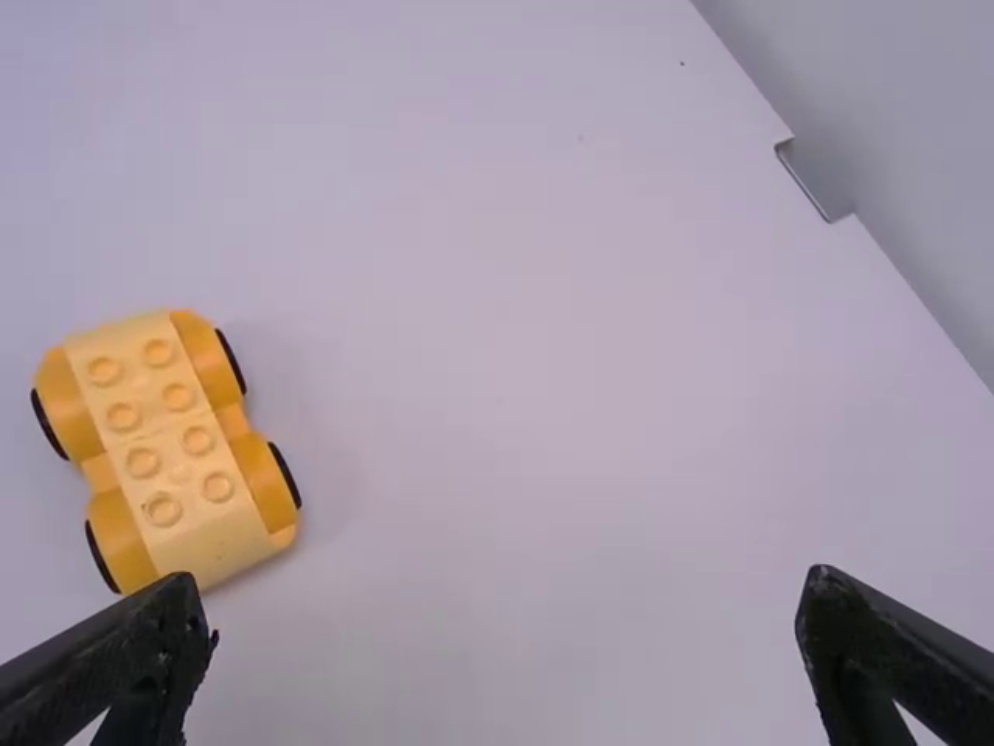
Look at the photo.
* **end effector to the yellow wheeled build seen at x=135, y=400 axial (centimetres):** 9
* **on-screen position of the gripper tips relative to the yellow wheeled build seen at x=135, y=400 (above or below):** below
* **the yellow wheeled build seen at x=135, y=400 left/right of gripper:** left
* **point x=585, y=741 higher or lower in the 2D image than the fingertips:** lower
